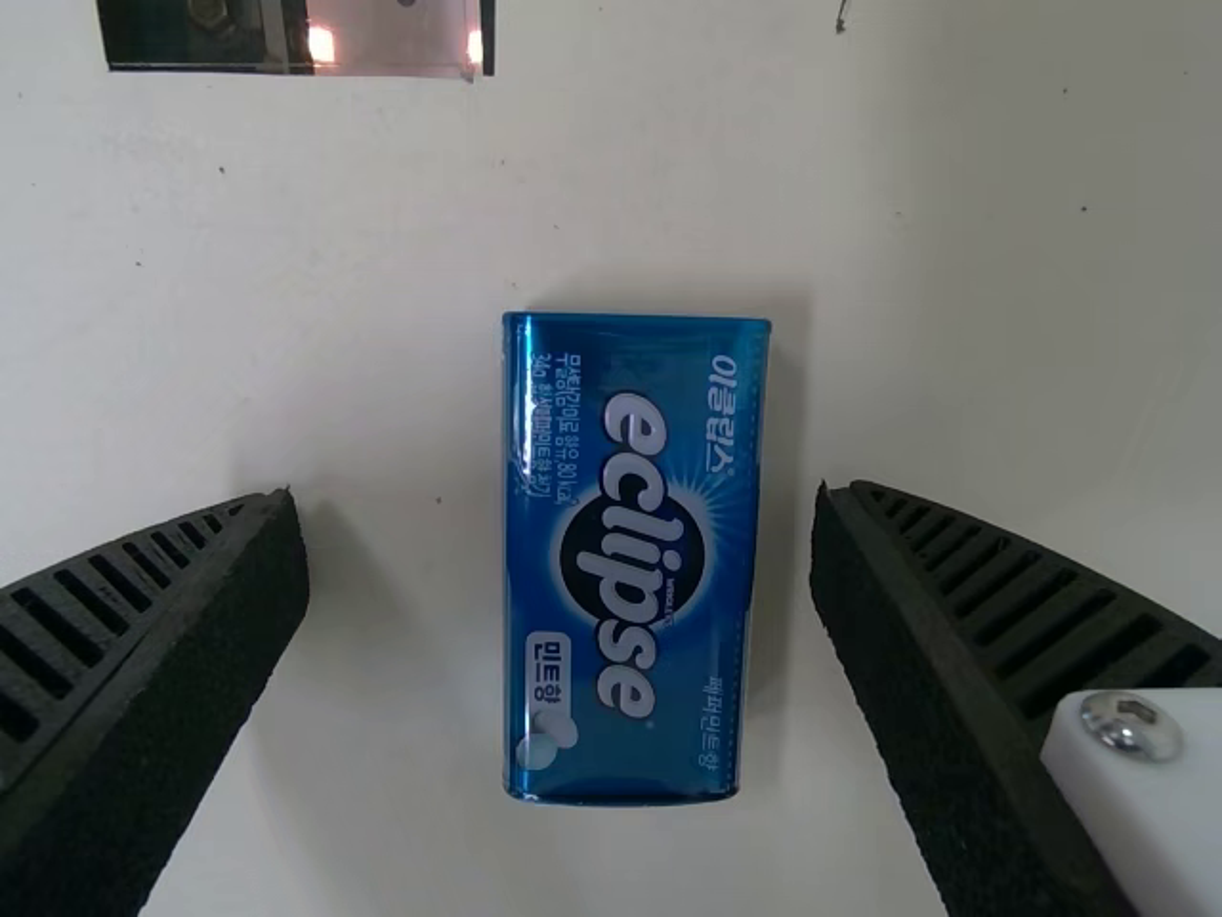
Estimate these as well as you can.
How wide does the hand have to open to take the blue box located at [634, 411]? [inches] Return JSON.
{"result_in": 1.5}
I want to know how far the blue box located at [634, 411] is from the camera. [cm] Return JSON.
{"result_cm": 10.9}
